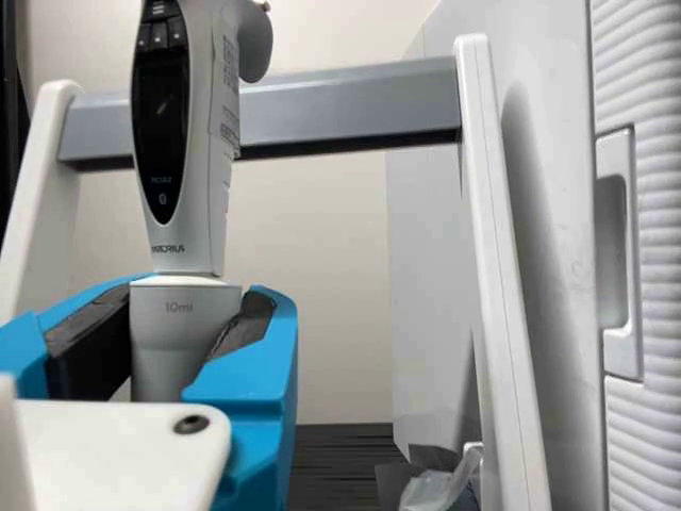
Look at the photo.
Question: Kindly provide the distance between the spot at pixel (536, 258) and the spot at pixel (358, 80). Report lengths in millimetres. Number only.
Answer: 147

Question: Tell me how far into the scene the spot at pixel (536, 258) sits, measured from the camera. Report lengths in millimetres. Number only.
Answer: 264

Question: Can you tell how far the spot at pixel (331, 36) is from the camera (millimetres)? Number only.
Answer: 901

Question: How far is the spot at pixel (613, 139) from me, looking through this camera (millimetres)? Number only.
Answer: 211

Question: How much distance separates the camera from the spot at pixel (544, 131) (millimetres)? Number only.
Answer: 259

